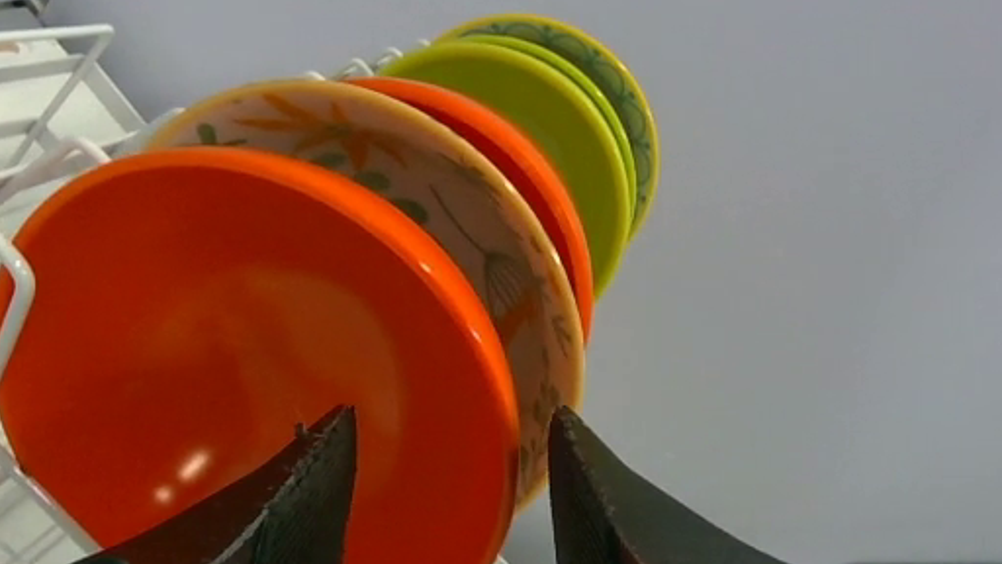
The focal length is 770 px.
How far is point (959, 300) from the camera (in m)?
0.496
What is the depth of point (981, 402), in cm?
51.9
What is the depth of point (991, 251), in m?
0.478
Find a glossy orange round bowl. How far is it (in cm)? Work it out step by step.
Position in the image: (231, 292)
Edges: (36, 293), (515, 465)
Size in pixels = sqrt((515 - 36)^2 + (465 - 293)^2) = 509 px
Physical size ≈ 10.0 cm
Distance from the camera = focal length * physical size / size in pixels = 770 * 10.0 / 509 = 15.1 cm
